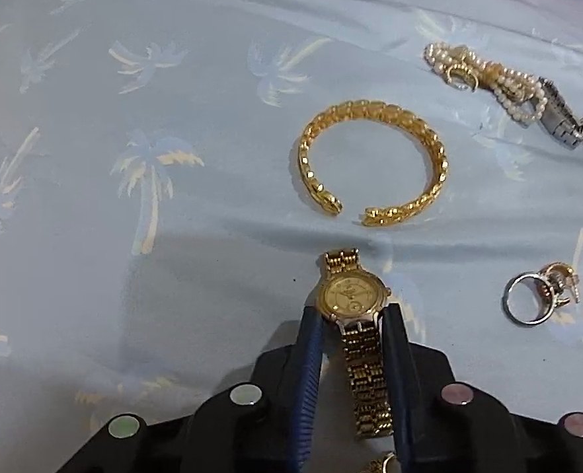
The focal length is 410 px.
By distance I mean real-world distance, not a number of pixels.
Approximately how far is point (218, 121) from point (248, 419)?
0.432ft

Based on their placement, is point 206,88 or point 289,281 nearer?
point 289,281

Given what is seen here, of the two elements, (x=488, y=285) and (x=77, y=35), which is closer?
(x=488, y=285)

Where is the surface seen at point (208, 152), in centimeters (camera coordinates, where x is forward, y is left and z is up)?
(16.6, 3.5, 3.5)

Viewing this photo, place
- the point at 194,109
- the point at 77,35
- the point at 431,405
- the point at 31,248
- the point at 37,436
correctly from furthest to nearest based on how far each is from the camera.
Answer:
the point at 77,35
the point at 194,109
the point at 31,248
the point at 37,436
the point at 431,405

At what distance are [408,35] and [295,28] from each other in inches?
2.41

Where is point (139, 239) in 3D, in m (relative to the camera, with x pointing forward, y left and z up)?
(0.151, 0.059, -0.002)

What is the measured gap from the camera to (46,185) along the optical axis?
0.539 ft

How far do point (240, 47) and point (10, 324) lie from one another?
17.1 centimetres

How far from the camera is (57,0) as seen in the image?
0.24m

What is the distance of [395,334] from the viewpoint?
103 millimetres

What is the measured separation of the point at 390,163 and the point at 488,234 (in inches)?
1.93

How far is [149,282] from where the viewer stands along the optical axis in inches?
5.65

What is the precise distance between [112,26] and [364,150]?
180 millimetres

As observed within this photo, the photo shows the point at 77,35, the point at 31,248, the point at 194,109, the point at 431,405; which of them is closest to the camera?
the point at 431,405

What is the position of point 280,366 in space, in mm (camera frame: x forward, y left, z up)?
(95, 3, -31)

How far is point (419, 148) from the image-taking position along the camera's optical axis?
0.16 metres

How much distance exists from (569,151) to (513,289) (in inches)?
3.27

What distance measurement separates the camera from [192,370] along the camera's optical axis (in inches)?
5.11

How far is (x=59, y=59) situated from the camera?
20.3 cm

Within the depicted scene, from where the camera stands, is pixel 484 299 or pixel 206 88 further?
pixel 206 88

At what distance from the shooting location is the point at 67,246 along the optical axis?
151 mm

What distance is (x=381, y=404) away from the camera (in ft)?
0.38
